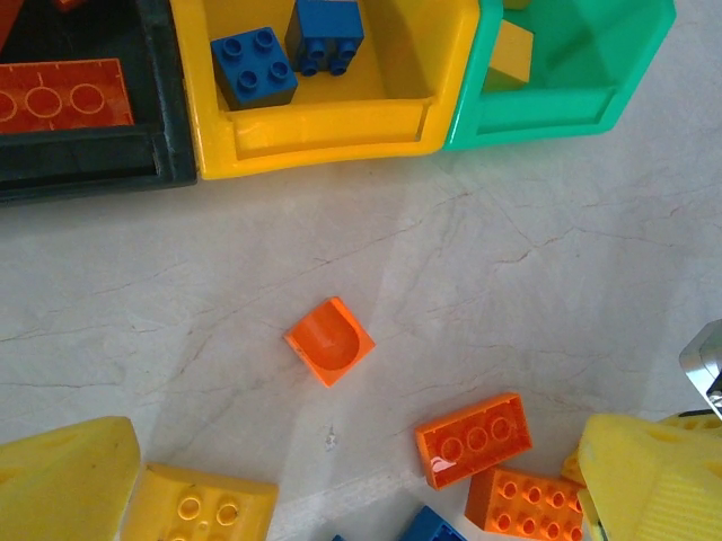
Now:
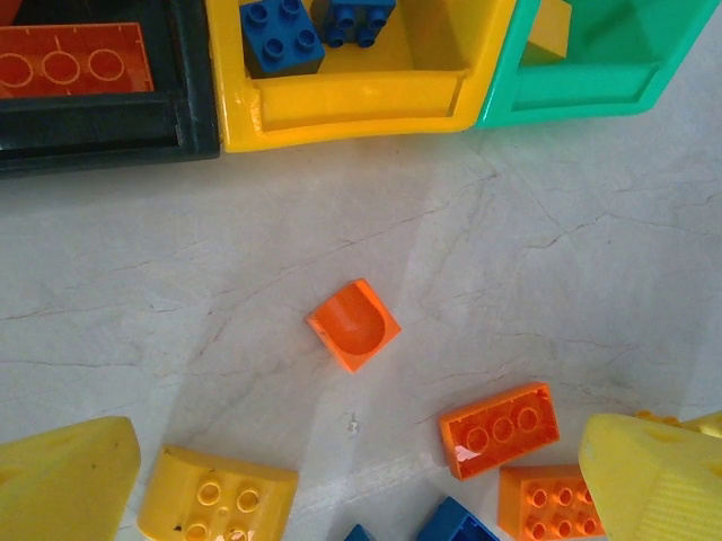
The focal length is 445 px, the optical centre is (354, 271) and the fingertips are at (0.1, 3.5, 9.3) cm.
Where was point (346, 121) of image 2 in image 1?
[318, 148]
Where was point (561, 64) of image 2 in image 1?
[523, 90]
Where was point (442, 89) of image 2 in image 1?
[409, 116]
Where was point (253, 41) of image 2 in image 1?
[228, 73]
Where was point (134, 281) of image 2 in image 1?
[116, 303]
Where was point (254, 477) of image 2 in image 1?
[234, 491]
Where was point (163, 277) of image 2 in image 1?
[144, 299]
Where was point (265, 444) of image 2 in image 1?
[245, 459]
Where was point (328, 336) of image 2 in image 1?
[305, 353]
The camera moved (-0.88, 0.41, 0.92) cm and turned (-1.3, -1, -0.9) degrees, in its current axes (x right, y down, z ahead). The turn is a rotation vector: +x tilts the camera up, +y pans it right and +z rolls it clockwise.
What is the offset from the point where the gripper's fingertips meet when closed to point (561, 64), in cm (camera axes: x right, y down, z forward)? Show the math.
Same point in image 1: (523, 90)
Lens distortion: small
Corrected for the turn = (523, 90) rotated by (1.3, 1, 0.9) degrees = (537, 80)
Shift in x = 537 − 561 = -24 px
Pixels from centre = 537 − 354 = 183 px
Depth = (focal length × move right − pixels from centre × move ahead) / shift = (445 × (-0.88) − 183 × 0.92) / (-24) = (-391.6 − 168.36) / (-24) = -559.96 / (-24) = 23.3 cm
Right of the camera ≈ 11.0 cm
Down from the camera ≈ -11.0 cm
Offset = (right, down, depth) − fingertips = (11.0, -11.0, 23.3) − (0.1, 3.5, 9.3) = (10.9, -14.5, 14.0) cm
Is that point where the fingertips would close? no
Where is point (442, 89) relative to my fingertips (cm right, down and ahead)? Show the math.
Same point in image 1: (409, 116)
Lens distortion: small
Corrected for the turn = (409, 116) rotated by (1.3, 1, 0.9) degrees = (420, 105)
Shift in x = 420 − 442 = -22 px
Pixels from centre = 420 − 354 = 66 px
Depth = (focal length × move right − pixels from centre × move ahead) / shift = (445 × (-0.88) − 66 × 0.92) / (-22) = (-391.6 − 60.72) / (-22) = -452.32 / (-22) = 20.6 cm
Right of the camera = (x − centre x) × depth / focal length = (442 − 354) × 20.6 / 445 = 4.1 cm
Down from the camera = (y − centre y) × depth / focal length = (89 − 271) × 20.6 / 445 = -8.4 cm
Offset = (right, down, depth) − fingertips = (4.1, -8.4, 20.6) − (0.1, 3.5, 9.3) = (4.0, -11.9, 11.3) cm
Is that point where the fingertips would close? no
